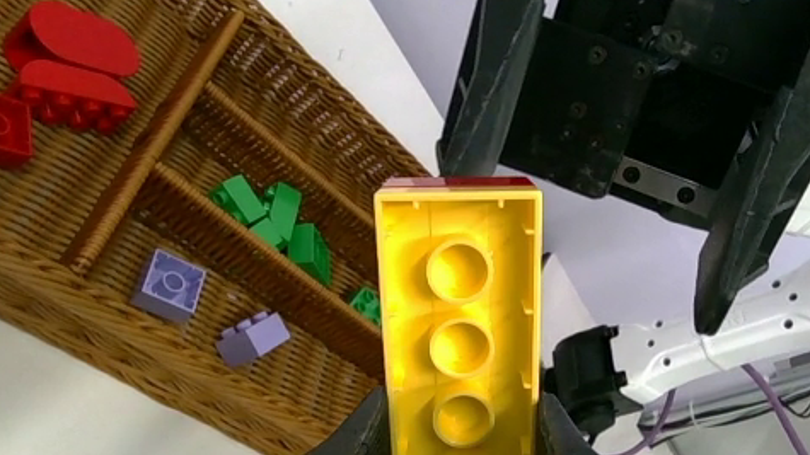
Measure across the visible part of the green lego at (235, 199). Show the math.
Actual span ≈ 3.2 cm
Opposite edges: (224, 183), (253, 223)
Apparent span = √((253 - 224)² + (223 - 183)²) = 49 px
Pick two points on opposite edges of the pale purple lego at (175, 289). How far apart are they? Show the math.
Actual span ≈ 3.5 cm
Opposite edges: (142, 275), (199, 299)
Apparent span = √((199 - 142)² + (299 - 275)²) = 62 px
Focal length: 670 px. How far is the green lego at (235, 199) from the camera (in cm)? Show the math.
Depth = focal length · actual span / apparent span = 670 · 3.2 / 49 = 43.8 cm
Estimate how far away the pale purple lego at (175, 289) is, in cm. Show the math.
Depth = focal length · actual span / apparent span = 670 · 3.5 / 62 = 37.8 cm
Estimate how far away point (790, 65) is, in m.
0.19
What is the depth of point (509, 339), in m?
0.14
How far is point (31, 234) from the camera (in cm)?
36.1
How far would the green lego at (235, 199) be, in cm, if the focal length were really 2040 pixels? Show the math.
Depth = focal length · actual span / apparent span = 2040 · 3.2 / 49 = 133.2 cm
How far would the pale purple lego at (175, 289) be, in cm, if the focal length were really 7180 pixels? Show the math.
Depth = focal length · actual span / apparent span = 7180 · 3.5 / 62 = 405.3 cm
